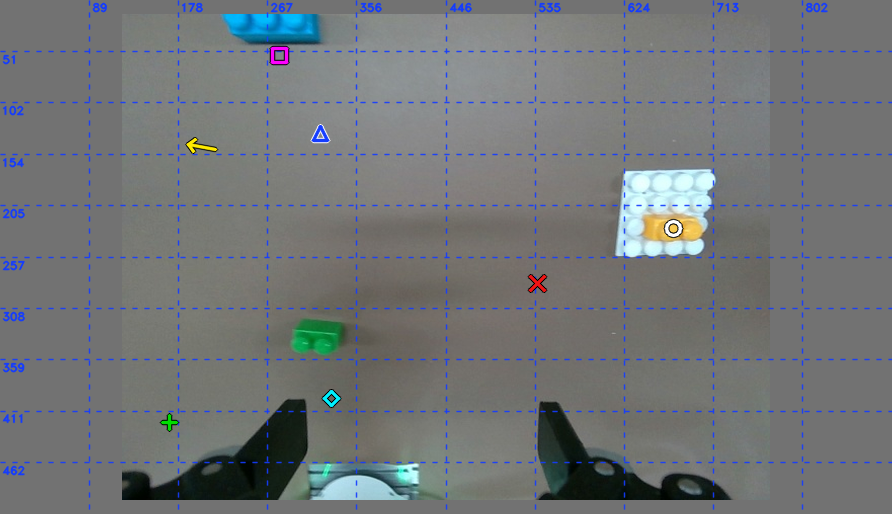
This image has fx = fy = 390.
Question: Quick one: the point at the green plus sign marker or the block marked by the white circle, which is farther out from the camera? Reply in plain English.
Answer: That would be the point at the green plus sign marker.

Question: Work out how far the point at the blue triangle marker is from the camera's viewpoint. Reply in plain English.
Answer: Depth: 52.5 centimeters.

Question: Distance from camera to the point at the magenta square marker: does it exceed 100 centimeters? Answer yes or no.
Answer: No.

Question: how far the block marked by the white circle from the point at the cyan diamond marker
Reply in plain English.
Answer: The distance is about 58.9 centimeters.

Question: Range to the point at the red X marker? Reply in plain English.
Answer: 60.7 centimeters from the camera.

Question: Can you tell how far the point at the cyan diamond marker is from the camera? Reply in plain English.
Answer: I'd estimate 65.3 centimeters.

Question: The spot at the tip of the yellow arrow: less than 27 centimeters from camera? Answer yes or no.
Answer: No.

